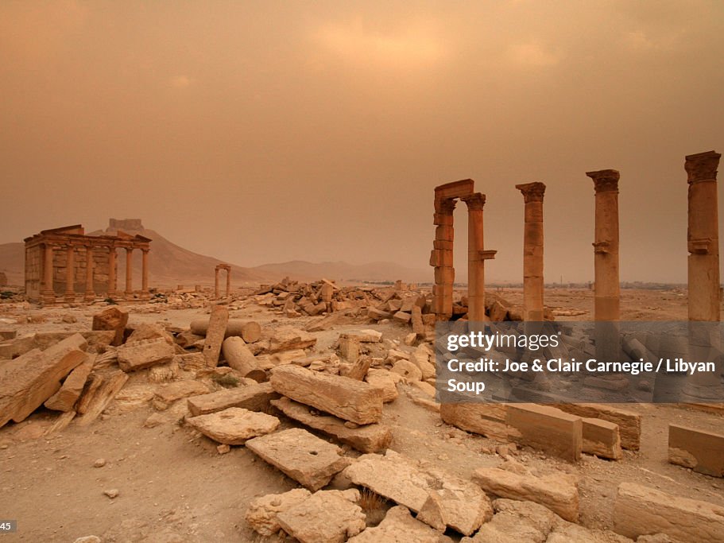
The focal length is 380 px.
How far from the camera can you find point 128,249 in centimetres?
2894

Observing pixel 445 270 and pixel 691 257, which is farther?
pixel 445 270

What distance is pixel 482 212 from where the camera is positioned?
14.0 meters

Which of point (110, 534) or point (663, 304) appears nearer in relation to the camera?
point (110, 534)

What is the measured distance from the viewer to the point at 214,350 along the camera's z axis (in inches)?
319

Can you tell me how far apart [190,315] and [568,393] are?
54.7 feet

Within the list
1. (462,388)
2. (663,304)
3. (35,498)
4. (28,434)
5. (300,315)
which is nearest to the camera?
(35,498)

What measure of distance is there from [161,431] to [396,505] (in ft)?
11.9

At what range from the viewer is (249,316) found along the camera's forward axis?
60.3 feet

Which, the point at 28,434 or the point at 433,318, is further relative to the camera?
the point at 433,318

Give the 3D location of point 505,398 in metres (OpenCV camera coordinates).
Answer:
(2.39, 2.12, 6.42)

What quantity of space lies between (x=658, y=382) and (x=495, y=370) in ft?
12.2

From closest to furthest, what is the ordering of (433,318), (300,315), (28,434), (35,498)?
(35,498)
(28,434)
(433,318)
(300,315)

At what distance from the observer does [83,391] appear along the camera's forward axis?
6.01 meters

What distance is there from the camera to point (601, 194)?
10639 mm

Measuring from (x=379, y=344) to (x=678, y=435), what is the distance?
263 inches

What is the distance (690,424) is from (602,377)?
2.38m

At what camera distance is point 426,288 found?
6283 centimetres

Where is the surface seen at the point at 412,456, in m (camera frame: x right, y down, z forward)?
(0.67, 2.45, 5.08)

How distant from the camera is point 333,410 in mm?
5277

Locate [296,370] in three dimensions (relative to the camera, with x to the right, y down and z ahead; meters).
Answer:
(-1.03, 1.56, 6.05)

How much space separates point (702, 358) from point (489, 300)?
266 inches

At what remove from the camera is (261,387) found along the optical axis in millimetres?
6265
